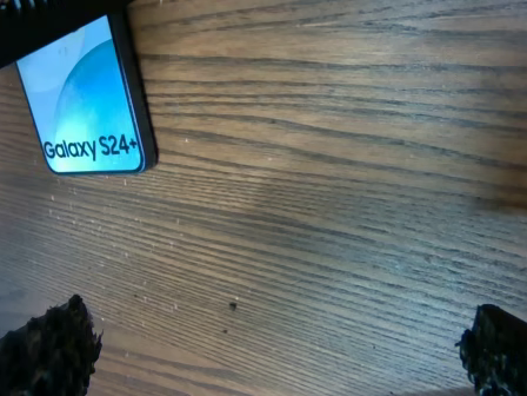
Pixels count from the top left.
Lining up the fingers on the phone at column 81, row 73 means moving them ninety-three millimetres to the left and forty-five millimetres up.
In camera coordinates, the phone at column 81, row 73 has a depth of one hundred seventy millimetres.
